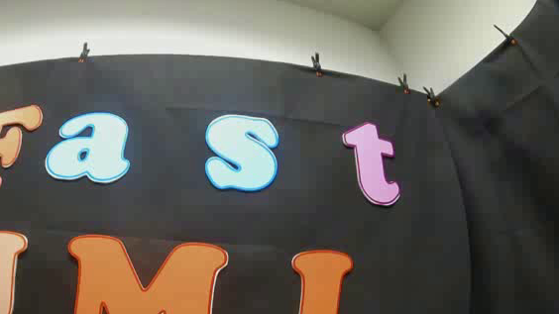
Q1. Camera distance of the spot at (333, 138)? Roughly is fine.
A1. Around 958 mm

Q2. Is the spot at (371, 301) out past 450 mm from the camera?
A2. Yes

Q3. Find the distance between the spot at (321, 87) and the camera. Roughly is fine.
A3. Around 1068 mm

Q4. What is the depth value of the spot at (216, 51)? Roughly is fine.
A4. Around 1348 mm

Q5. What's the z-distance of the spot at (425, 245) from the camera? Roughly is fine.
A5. Around 862 mm

